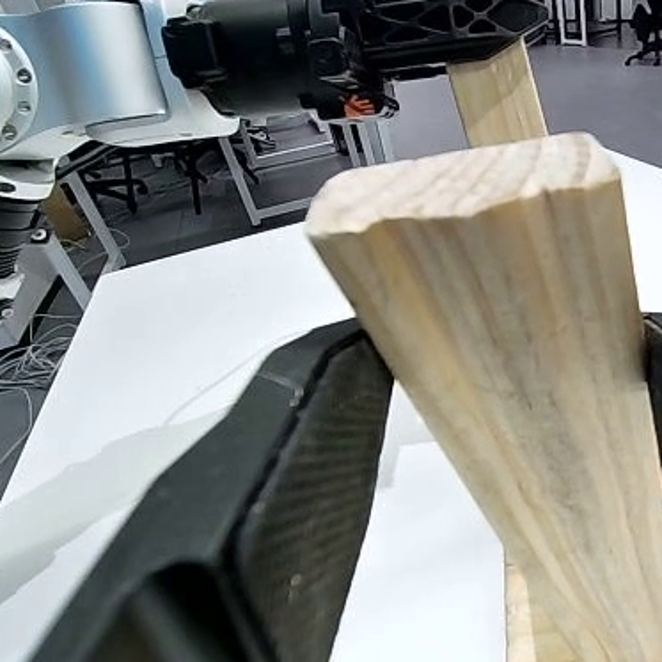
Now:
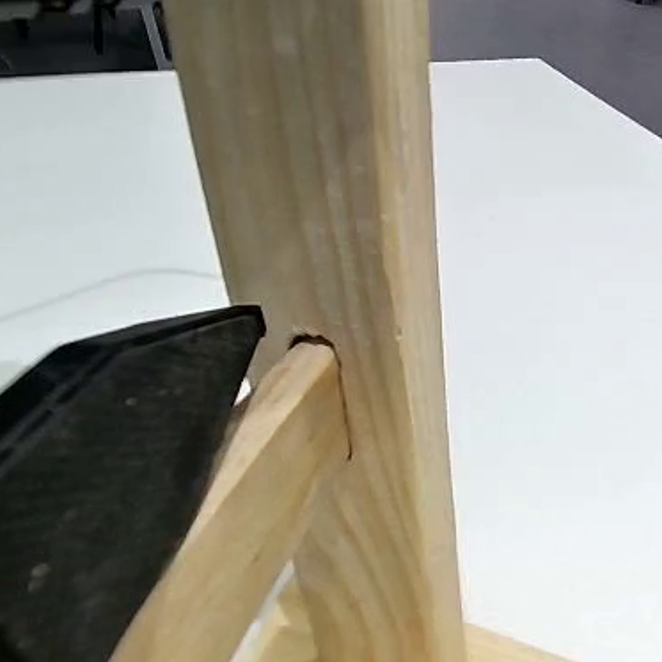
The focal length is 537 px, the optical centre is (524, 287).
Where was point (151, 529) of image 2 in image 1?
on the gripper
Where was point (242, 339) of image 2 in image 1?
on the gripper
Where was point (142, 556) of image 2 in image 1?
on the gripper
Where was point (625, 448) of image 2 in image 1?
out of view
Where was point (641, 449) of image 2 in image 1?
out of view
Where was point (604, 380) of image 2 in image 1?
out of view
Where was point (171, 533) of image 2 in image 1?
on the gripper
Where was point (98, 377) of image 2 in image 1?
on the gripper
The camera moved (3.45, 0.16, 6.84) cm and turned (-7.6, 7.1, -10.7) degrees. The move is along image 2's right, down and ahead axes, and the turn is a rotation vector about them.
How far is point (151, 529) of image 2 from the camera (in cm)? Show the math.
Same point in image 1: it moves with the camera, so can't triangulate
Estimated depth ≈ 6.8 cm
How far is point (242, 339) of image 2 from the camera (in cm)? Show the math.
Same point in image 1: it moves with the camera, so can't triangulate
Estimated depth ≈ 8.9 cm
